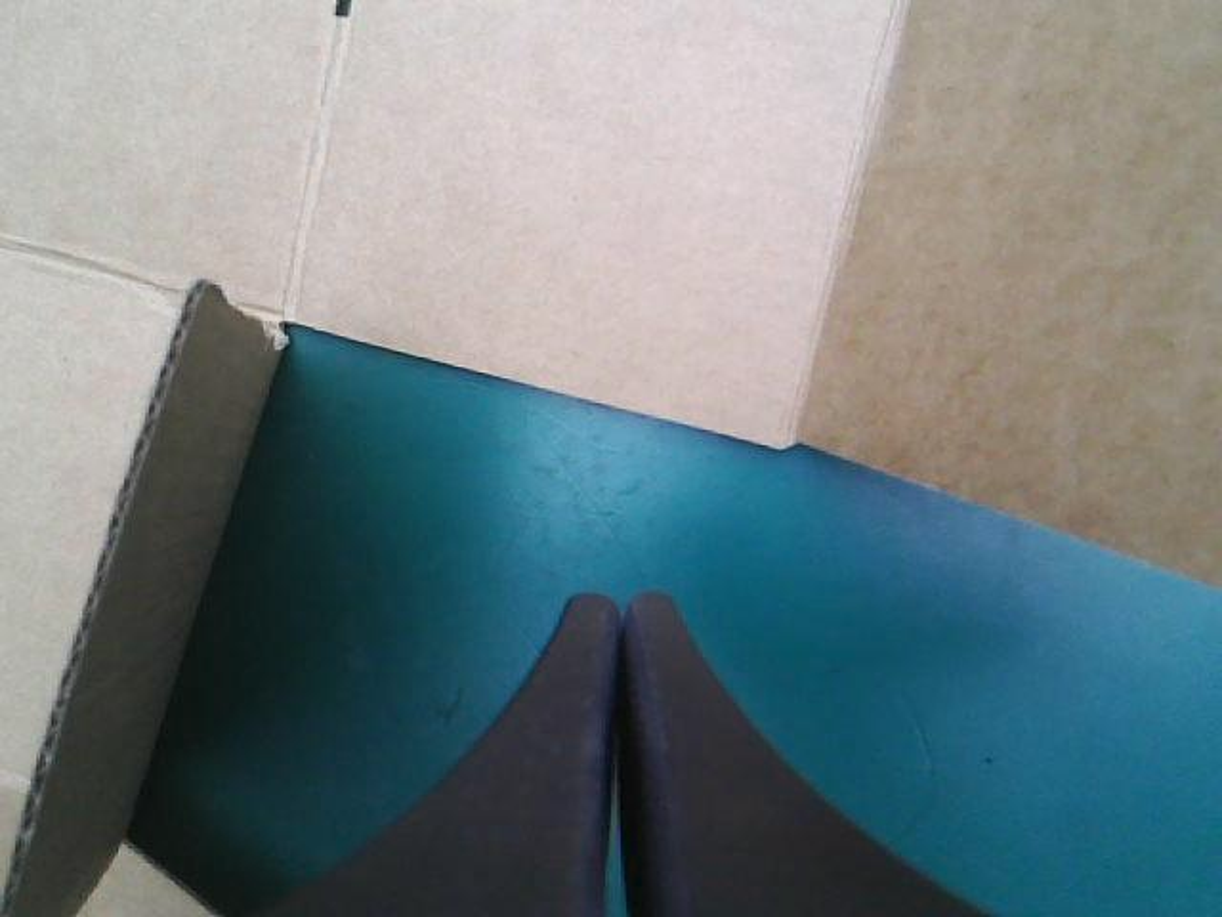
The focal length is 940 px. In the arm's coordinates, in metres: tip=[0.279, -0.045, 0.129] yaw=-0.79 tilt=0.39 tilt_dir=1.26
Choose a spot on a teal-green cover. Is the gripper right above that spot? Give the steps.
Teal-green cover: at (478, 497)
Going straight down, the gripper lands at: (668, 583)
Error right in the picture ≈ -0.037 m
Error up in the picture ≈ 0.015 m
Picture right, in the arm's axes = (cos(yaw), sin(yaw)) = (cos(-0.79), sin(-0.79)) = (0.704, -0.710)
Picture up, in the arm's axes = (-sin(yaw), cos(yaw)) = (0.710, 0.704)
Move = error right * picture right + error up * picture up = -0.037 * (0.704, -0.710) + 0.015 * (0.710, 0.704) = (-0.015, 0.037) m
Goal = tip + move = (0.279, -0.045) + (-0.015, 0.037) = (0.264, -0.008) m
Length of the move = sqrt((-0.015)^2 + 0.037^2) = 0.040 m
Lined up (within 0.02 m)? 0.040 >= 0.02, so no
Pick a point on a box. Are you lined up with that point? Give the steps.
Box: at (1032, 247)
Going straight down, the gripper lands at: (668, 583)
Error right in the picture ≈ 0.053 m
Error up in the picture ≈ 0.056 m
Picture right, in the arm's axes = (cos(yaw), sin(yaw)) = (cos(-0.79), sin(-0.79)) = (0.704, -0.710)
Picture up, in the arm's axes = (-sin(yaw), cos(yaw)) = (0.710, 0.704)
Move = error right * picture right + error up * picture up = 0.053 * (0.704, -0.710) + 0.056 * (0.710, 0.704) = (0.077, 0.002) m
Goal = tip + move = (0.279, -0.045) + (0.077, 0.002) = (0.356, -0.043) m
Length of the move = sqrt(0.077^2 + 0.002^2) = 0.077 m
Lined up (within 0.02 m)? 0.077 >= 0.02, so no
